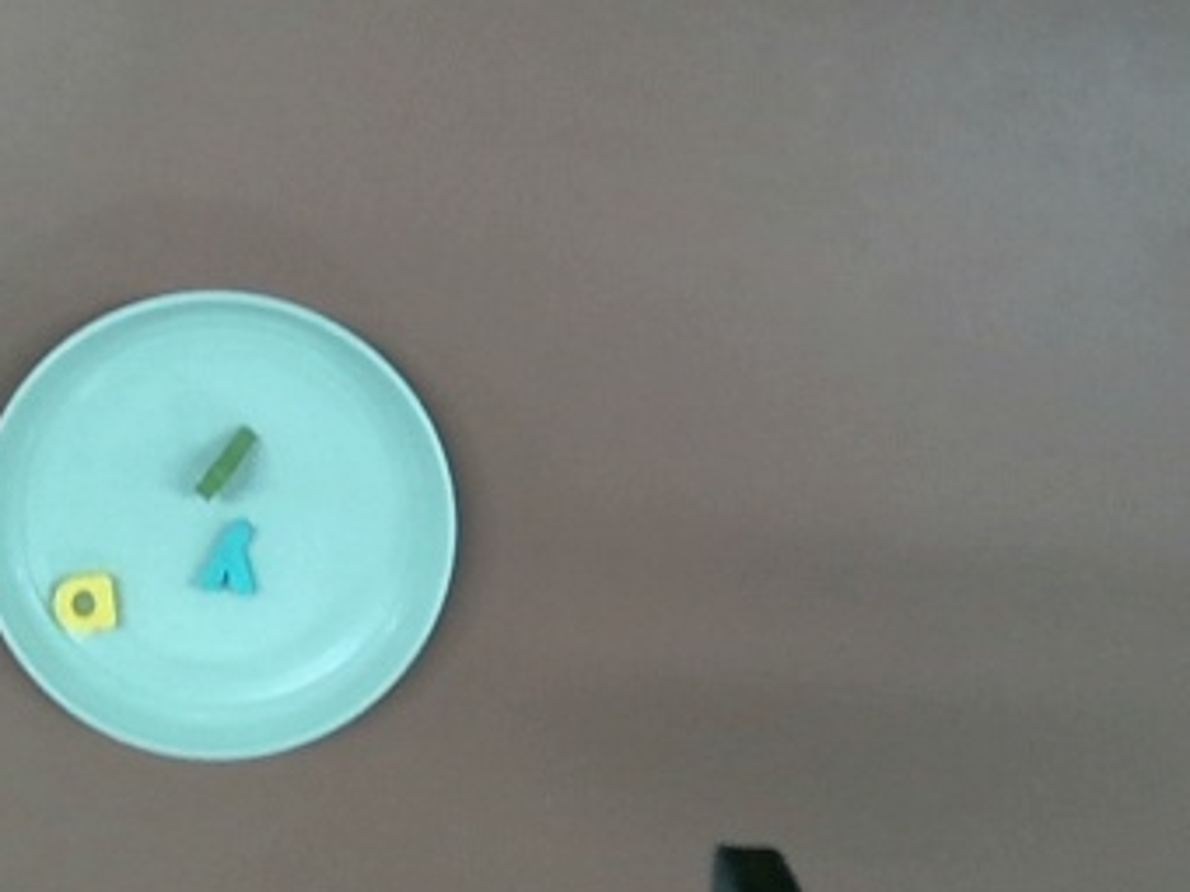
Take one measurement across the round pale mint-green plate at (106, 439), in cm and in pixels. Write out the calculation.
Actual size ≈ 19.9 cm
Opposite edges: (213, 292), (213, 757)
Size in the image = 757 - 292 = 465 px
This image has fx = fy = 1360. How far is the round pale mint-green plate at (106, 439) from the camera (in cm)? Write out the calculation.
Depth = focal length × actual size / size in the image = 1360 × 19.9 / 465 = 58.2 cm
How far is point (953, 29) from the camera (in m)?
0.572
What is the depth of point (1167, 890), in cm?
63.4
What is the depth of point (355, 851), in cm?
60.9
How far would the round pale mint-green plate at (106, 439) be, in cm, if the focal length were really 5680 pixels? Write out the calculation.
Depth = focal length × actual size / size in the image = 5680 × 19.9 / 465 = 243.1 cm
